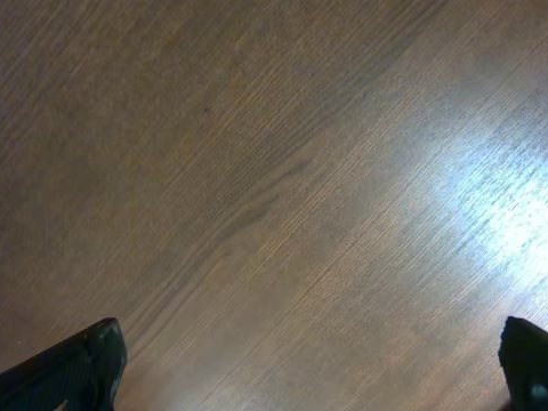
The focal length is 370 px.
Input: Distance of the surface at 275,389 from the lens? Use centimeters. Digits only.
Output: 33.4
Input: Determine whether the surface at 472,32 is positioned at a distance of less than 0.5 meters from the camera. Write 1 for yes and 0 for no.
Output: 1
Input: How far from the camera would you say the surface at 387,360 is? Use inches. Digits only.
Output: 13.1
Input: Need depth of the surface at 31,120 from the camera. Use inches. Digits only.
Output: 11.1
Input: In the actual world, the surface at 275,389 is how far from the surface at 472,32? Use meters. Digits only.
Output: 0.343
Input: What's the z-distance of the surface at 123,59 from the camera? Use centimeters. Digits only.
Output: 27.4
